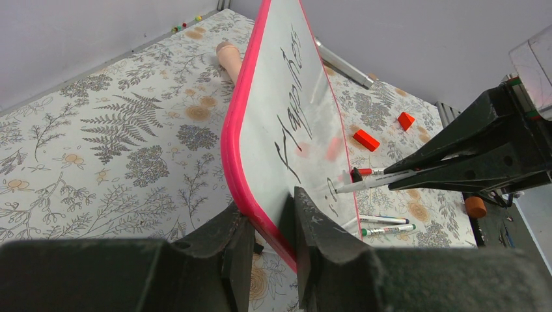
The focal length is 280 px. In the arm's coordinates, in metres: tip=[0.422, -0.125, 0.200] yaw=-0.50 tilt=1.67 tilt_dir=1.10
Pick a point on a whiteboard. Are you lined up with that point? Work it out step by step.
Whiteboard: pixel (284, 144)
Spot straight below the gripper: (273, 194)
Offset right in the picture ≈ 0.003 m
Offset up in the picture ≈ 0.029 m
Picture right, in the arm's axes = (cos(yaw), sin(yaw)) = (cos(-0.50), sin(-0.50)) = (0.878, -0.479)
Picture up, in the arm's axes = (-sin(yaw), cos(yaw)) = (0.479, 0.878)
Move = offset right × picture right + offset up × picture up = 0.003 × (0.878, -0.479) + 0.029 × (0.479, 0.878) = (0.017, 0.024) m
Goal = tip + move = (0.422, -0.125) + (0.017, 0.024) = (0.439, -0.101) m
Length of the move = √(0.017² + 0.024²) = 0.029 m
Lined up (within 0.02 m)? 0.029 ≥ 0.02, so no
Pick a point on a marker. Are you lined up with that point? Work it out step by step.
Marker: pixel (368, 232)
Spot straight below the gripper: (273, 194)
Offset right in the picture ≈ 0.195 m
Offset up in the picture ≈ 0.120 m, after correcting for the viewing angle (in raw pixels, the point is below the landing spot)
Picture right, in the arm's axes = (cos(yaw), sin(yaw)) = (cos(-0.50), sin(-0.50)) = (0.878, -0.479)
Picture up, in the arm's axes = (-sin(yaw), cos(yaw)) = (0.479, 0.878)
Move = offset right × picture right + offset up × picture up = 0.195 × (0.878, -0.479) + 0.120 × (0.479, 0.878) = (0.229, 0.012) m
Goal = tip + move = (0.422, -0.125) + (0.229, 0.012) = (0.651, -0.113) m
Length of the move = √(0.229² + 0.012²) = 0.229 m
Lined up (within 0.02 m)? 0.229 ≥ 0.02, so no
